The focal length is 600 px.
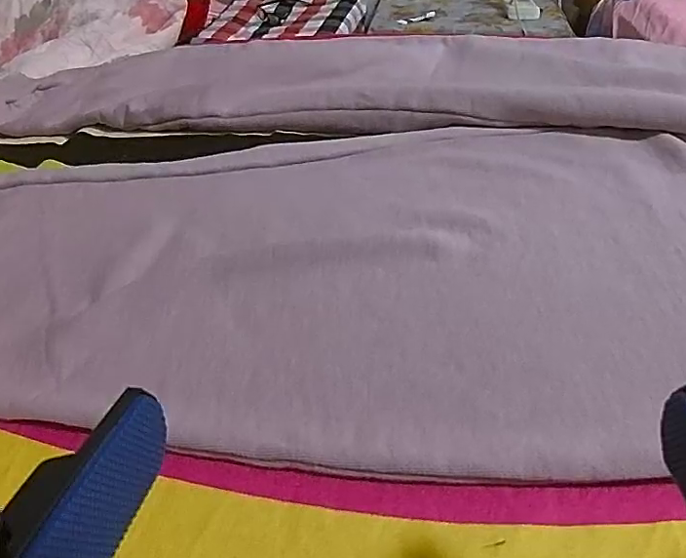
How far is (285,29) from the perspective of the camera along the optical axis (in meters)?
1.262

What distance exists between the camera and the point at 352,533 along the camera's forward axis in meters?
0.185

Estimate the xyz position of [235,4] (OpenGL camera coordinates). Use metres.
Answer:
(-0.286, 0.681, -1.395)

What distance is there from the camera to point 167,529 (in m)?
0.186

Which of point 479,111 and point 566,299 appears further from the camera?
point 479,111

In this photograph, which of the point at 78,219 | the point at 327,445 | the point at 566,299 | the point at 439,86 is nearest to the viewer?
the point at 327,445

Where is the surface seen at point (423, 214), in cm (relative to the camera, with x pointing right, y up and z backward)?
(4.3, 3.5, -32.0)

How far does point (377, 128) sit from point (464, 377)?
0.225 metres

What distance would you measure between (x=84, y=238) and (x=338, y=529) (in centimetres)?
23.2

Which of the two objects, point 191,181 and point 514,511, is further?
point 191,181

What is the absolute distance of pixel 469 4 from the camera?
4.695 ft

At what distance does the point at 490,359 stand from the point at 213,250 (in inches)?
6.13

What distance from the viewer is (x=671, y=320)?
24.1cm

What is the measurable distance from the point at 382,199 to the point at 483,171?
0.217ft

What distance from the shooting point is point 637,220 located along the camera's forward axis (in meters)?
0.297

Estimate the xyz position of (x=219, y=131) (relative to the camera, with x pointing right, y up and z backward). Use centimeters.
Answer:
(-9.2, 10.7, -43.0)

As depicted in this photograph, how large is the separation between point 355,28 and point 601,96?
3.521 feet

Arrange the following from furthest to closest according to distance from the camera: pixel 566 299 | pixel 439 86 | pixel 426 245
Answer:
pixel 439 86
pixel 426 245
pixel 566 299

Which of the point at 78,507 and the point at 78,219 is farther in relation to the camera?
the point at 78,219

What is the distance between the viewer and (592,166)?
1.126 ft

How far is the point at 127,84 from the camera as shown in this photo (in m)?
0.504

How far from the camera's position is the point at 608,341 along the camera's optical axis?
0.780 feet

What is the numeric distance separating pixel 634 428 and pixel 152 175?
0.319m
